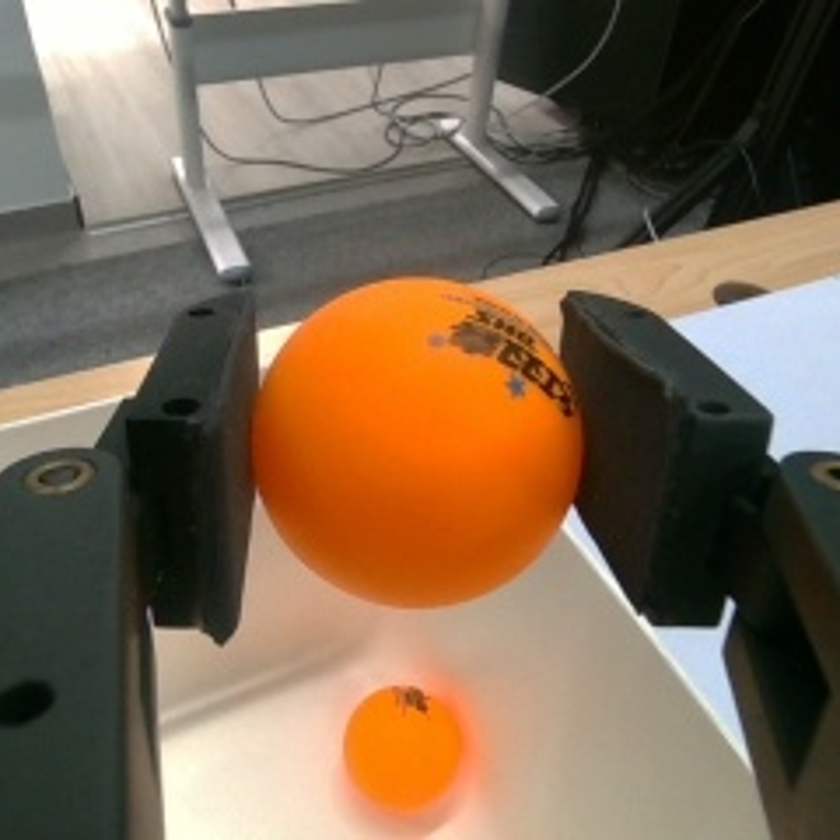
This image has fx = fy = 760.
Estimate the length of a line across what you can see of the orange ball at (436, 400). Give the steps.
Actual size ≈ 4.6 cm
Edges: (343, 589), (490, 294)
Size in pixels = √((490 - 343)² + (589 - 294)²) = 330 px
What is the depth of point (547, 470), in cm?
9.7
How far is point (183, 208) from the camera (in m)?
1.852
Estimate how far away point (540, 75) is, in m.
1.975
